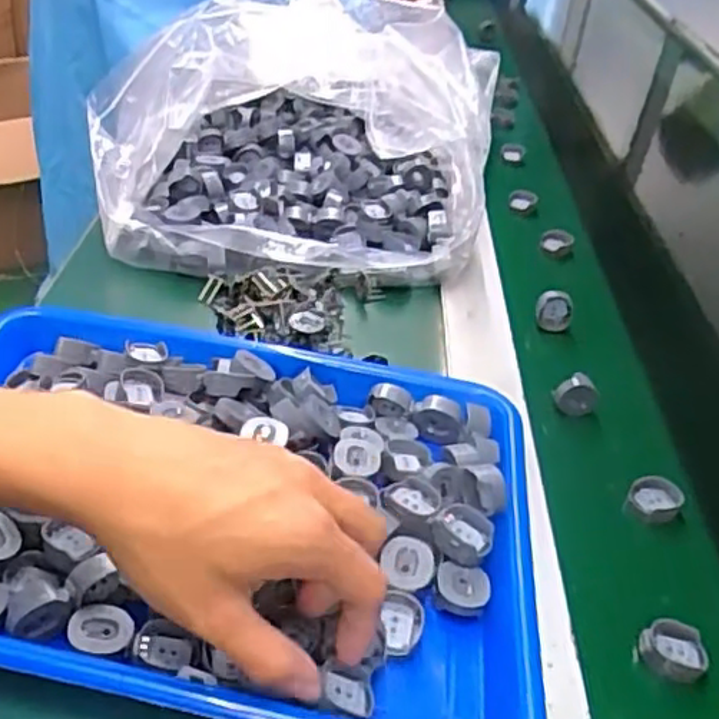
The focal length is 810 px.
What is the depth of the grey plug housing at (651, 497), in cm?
47.8
